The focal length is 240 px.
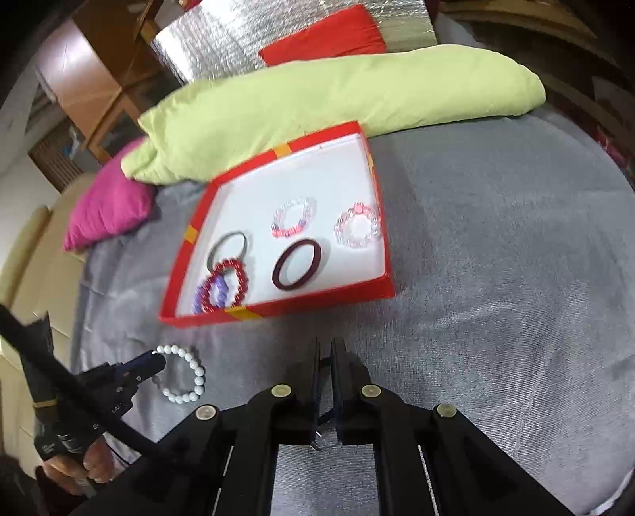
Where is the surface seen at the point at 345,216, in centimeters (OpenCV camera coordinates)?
(2.3, -6.2, 23.3)

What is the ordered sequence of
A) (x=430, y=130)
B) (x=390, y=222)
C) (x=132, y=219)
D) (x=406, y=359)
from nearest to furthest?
(x=406, y=359) < (x=390, y=222) < (x=430, y=130) < (x=132, y=219)

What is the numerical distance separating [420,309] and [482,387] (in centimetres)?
7.3

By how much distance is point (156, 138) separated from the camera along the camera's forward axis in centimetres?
35.6

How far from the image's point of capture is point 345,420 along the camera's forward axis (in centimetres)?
7.0

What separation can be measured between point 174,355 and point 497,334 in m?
0.32

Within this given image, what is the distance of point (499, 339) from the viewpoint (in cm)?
13.1

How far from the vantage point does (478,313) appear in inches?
5.76

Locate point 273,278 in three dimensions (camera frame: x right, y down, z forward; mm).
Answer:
(-45, -2, 224)

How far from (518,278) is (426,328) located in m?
0.09

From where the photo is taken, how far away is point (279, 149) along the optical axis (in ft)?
1.10

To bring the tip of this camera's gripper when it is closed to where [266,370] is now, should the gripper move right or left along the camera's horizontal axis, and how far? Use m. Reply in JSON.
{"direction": "left", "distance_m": 0.048}

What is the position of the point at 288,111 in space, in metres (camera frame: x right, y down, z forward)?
(-0.051, -0.261, 0.310)

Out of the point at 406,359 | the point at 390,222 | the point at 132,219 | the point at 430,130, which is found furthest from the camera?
the point at 132,219

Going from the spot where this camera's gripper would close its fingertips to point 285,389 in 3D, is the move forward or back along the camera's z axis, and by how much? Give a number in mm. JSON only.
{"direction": "back", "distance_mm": 50}

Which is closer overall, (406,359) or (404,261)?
(406,359)

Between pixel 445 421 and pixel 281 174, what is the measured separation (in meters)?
0.35

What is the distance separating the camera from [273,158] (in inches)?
13.73

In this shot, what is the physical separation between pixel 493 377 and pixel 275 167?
383 mm

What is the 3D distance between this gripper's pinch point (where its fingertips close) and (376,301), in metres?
0.07

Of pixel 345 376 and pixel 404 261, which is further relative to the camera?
pixel 404 261

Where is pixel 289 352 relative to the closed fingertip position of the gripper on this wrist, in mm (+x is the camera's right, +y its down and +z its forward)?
(-27, 22, 60)

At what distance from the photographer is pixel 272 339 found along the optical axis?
0.20m

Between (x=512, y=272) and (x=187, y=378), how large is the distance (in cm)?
32.4

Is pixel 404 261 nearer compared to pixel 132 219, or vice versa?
pixel 404 261

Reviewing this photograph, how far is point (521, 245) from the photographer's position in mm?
154

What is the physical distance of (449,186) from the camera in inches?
8.31
